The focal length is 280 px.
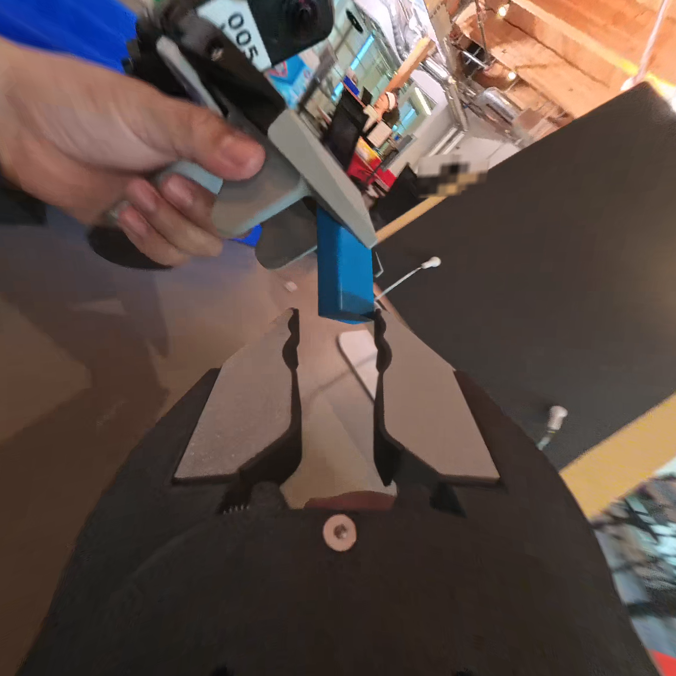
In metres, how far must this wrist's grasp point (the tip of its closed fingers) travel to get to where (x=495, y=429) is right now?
0.097

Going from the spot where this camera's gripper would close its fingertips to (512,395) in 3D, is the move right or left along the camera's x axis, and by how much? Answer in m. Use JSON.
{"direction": "right", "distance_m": 0.170}

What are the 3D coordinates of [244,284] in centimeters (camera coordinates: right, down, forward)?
(-10.7, -6.2, 32.6)

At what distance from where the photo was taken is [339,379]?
1.117ft

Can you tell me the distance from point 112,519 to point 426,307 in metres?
0.289

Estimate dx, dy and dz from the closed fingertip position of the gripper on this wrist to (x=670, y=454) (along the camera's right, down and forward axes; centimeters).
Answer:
(29.7, 11.8, 10.1)

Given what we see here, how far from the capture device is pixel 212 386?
8.6cm

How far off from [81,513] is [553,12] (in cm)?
541.1

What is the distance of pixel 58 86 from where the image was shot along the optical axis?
0.401ft

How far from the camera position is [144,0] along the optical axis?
75.9 centimetres

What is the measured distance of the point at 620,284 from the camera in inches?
11.41

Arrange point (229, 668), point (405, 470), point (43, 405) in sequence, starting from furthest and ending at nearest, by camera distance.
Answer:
point (43, 405), point (405, 470), point (229, 668)

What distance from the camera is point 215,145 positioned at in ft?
0.397

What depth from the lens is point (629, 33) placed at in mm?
2819

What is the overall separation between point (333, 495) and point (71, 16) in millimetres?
517

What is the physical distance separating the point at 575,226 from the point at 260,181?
1.135 feet

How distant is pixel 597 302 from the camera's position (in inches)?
11.30

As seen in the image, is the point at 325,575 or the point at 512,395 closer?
the point at 325,575

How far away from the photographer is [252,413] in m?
0.077

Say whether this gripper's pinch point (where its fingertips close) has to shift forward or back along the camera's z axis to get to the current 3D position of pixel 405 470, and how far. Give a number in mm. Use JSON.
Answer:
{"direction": "back", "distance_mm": 84}

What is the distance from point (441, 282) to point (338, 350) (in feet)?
0.502

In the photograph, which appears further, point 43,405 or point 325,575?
point 43,405

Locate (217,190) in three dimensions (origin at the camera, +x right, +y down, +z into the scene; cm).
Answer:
(-7.1, -8.6, 16.6)

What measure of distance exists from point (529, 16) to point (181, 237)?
6.561 m

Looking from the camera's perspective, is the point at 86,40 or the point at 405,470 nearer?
the point at 405,470

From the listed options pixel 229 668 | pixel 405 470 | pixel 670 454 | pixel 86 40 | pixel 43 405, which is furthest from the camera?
pixel 86 40

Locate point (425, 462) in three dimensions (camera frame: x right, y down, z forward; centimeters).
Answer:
(2.0, 2.9, 6.5)
